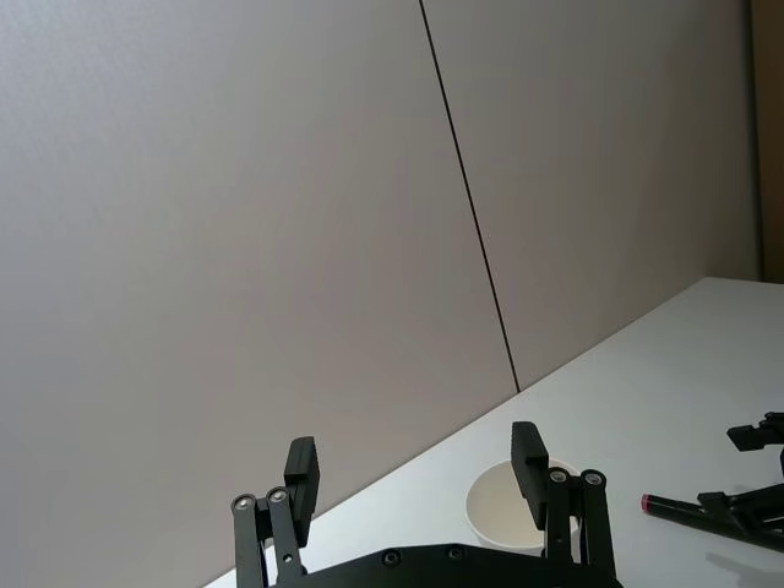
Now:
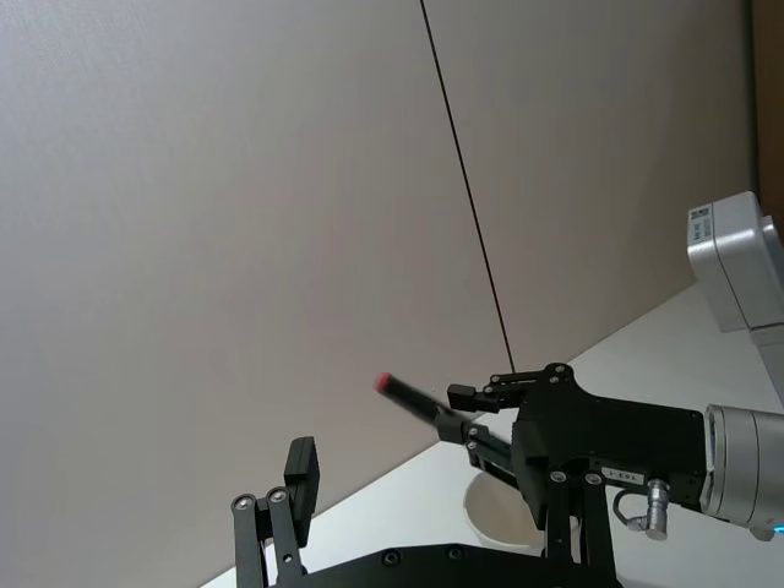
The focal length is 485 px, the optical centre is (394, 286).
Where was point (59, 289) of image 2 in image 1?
[61, 291]
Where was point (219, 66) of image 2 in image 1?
[220, 68]
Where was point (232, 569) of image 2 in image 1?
[232, 569]
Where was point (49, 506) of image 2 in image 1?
[52, 507]
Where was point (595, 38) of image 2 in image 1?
[595, 38]
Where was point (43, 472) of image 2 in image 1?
[45, 473]
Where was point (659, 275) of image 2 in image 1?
[660, 274]
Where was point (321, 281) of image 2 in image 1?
[322, 281]
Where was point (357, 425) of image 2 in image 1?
[358, 425]
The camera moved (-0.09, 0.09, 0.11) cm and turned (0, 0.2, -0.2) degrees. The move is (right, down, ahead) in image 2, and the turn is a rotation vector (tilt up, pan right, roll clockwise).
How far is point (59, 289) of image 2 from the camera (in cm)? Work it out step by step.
Match in image 1: (61, 291)
Lens distortion: small
Corrected for the turn = (61, 291) rotated by (0, -0.2, 0.2) degrees = (58, 290)
Disparity in x = 58 − 59 = -1 px, too small to triangulate
Depth ≈ 39.7 cm
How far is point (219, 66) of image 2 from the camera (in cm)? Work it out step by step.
Match in image 1: (220, 68)
Lens distortion: small
Corrected for the turn = (220, 68) rotated by (0, -0.2, 0.2) degrees = (219, 67)
Disparity in y = 67 − 66 = 1 px, too small to triangulate
Depth ≈ 43.3 cm
